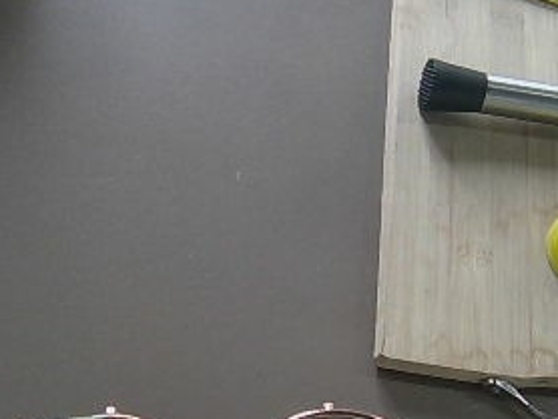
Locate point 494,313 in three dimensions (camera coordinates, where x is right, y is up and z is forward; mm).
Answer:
(120, -59, 525)

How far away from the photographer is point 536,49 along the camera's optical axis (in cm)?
64.1

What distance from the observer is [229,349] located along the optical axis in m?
0.505

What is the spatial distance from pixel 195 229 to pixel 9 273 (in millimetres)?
108

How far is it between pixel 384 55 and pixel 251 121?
10.8cm

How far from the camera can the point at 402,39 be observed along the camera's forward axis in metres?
0.629

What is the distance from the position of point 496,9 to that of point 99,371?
370 millimetres

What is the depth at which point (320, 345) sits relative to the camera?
20.26 inches

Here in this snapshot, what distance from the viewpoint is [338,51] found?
0.626m

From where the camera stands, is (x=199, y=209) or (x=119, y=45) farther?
(x=119, y=45)

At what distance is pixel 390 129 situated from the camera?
58.7cm

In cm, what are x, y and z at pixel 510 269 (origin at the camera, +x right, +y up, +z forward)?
(13.3, -3.5, 54.3)

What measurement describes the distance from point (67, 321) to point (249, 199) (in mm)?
132

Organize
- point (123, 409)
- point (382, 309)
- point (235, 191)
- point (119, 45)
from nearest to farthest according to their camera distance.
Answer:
point (123, 409) → point (382, 309) → point (235, 191) → point (119, 45)

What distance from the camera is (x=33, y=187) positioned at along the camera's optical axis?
0.539m

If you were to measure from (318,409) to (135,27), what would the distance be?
28.0 centimetres

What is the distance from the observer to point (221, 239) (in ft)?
1.772

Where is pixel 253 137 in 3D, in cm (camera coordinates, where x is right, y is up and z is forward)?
(-1.6, 4.4, 58.1)

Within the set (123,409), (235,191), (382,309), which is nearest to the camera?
(123,409)

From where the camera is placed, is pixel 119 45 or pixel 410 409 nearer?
pixel 410 409

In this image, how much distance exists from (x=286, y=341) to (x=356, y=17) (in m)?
0.246

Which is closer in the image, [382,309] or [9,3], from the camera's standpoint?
[382,309]

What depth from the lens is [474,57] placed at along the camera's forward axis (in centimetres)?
63.0
